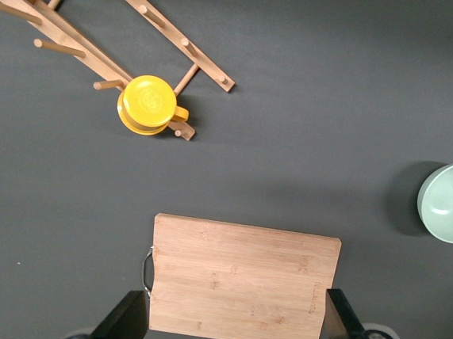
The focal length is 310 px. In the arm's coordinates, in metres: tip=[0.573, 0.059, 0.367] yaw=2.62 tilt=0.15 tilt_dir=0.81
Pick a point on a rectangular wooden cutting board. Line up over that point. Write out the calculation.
Rectangular wooden cutting board: pixel (242, 281)
Where the gripper would land: (257, 179)
Error right in the image ~ -0.032 m
Error up in the image ~ -0.188 m
Image right, in the arm's axes = (cos(yaw), sin(yaw)) = (cos(2.62), sin(2.62)) = (-0.867, 0.498)
Image up, in the arm's axes = (-sin(yaw), cos(yaw)) = (-0.498, -0.867)
Move = error right * image right + error up * image up = -0.032 * (-0.867, 0.498) + (-0.188) * (-0.498, -0.867) = (0.121, 0.147) m
Target = tip + move = (0.573, 0.059) + (0.121, 0.147) = (0.694, 0.206) m
Distance to move = sqrt(0.121**2 + 0.147**2) = 0.190 m
Lined up to begin with (within 0.02 m)? 0.190 >= 0.02, so no
